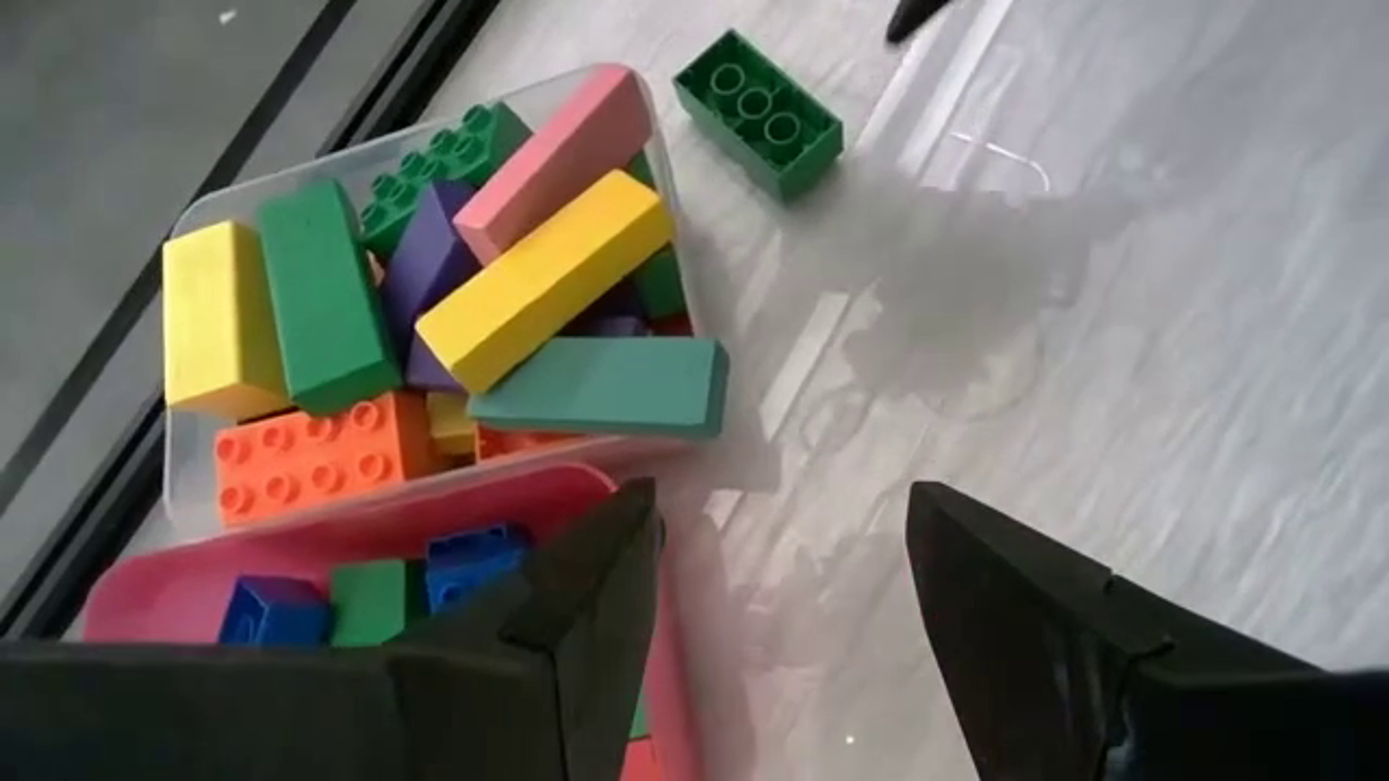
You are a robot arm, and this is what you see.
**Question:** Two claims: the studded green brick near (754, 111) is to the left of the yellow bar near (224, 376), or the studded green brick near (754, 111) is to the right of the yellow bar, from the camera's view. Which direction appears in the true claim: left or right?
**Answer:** right

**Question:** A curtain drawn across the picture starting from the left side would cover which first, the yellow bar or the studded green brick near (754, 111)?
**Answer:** the yellow bar

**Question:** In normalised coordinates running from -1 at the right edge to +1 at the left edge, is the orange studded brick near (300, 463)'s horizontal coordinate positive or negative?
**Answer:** positive

